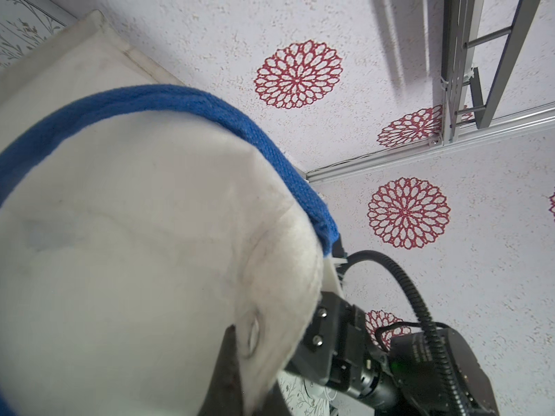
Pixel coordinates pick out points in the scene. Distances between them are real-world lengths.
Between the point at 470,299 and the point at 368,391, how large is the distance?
0.632 meters

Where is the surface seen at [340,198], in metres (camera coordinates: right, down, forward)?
(0.223, -0.033, 0.896)

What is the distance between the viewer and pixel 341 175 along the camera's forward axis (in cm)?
87.9

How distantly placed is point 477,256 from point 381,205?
257mm

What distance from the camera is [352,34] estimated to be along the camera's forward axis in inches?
15.40

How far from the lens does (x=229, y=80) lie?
17.59 inches

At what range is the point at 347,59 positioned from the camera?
17.24 inches

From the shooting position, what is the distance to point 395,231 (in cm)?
78.4

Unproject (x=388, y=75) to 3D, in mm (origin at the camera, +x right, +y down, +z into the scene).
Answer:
(214, -246, 491)

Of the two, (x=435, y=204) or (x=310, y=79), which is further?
(x=435, y=204)

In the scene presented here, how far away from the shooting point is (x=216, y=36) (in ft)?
1.173

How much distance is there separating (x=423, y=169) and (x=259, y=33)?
630 mm

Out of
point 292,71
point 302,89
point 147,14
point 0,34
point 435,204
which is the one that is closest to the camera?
point 0,34

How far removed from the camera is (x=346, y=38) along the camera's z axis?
0.397 m

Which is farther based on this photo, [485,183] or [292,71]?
[485,183]

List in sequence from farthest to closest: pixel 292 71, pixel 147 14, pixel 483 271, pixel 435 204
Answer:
pixel 435 204 → pixel 483 271 → pixel 292 71 → pixel 147 14

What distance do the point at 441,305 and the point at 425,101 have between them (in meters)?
0.499

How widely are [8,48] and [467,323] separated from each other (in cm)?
99.1

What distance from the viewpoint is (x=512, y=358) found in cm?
61.5

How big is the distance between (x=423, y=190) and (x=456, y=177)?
0.079 metres

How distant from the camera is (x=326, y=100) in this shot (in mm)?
542

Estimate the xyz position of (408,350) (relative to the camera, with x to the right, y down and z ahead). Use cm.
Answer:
(11.2, 11.7, 22.2)

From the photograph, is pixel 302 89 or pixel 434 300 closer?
pixel 302 89
